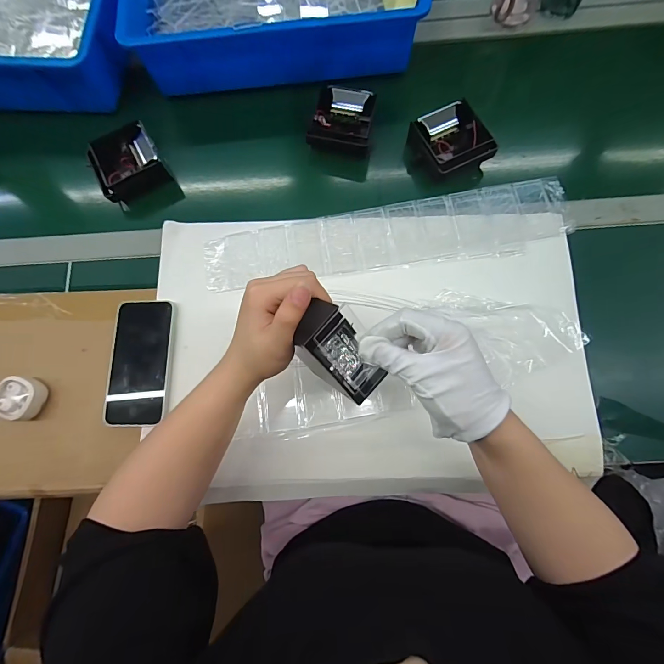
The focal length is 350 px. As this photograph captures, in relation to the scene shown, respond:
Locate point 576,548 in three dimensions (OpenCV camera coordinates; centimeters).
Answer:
(19.5, 17.2, 27.7)

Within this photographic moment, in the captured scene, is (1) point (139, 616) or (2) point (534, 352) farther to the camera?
(2) point (534, 352)

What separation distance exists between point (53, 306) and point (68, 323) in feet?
0.106

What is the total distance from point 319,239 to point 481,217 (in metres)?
0.223

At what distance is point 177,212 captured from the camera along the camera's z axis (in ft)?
1.710

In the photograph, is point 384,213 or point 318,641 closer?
point 318,641

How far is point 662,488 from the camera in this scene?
62.6 cm

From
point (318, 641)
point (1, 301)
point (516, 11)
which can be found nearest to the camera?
point (318, 641)

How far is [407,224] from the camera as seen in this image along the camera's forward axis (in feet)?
1.575

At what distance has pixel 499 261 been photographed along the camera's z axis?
0.464 meters

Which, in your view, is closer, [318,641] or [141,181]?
[318,641]

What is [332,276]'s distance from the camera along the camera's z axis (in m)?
0.466

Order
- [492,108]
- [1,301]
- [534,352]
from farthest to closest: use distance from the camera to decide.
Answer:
[492,108]
[1,301]
[534,352]

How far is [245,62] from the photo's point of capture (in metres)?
0.517

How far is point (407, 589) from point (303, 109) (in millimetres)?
747

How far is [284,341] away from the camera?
26.3cm

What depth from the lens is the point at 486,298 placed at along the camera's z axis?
17.70 inches

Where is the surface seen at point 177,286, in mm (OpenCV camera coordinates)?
(-207, -61, 468)

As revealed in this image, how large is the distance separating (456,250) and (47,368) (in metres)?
0.558

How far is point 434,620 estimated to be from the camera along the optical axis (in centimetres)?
25.0

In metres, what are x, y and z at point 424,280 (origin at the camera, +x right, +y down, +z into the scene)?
(0.124, -0.069, 0.468)

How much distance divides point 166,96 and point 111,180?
0.683 feet

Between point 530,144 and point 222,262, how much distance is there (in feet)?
5.321
